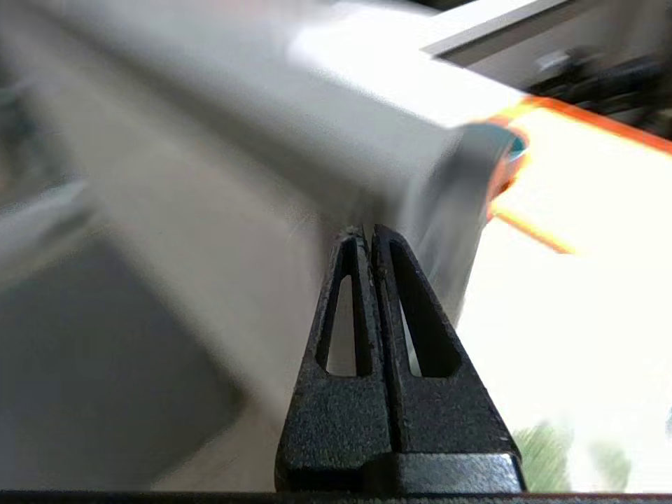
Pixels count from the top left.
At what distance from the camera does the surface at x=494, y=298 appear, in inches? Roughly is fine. 21 in
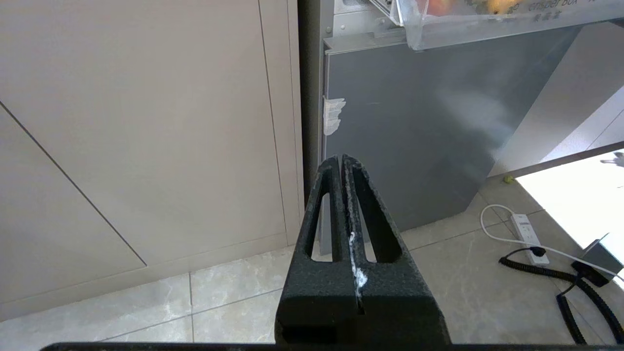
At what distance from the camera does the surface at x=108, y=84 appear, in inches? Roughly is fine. 21 in
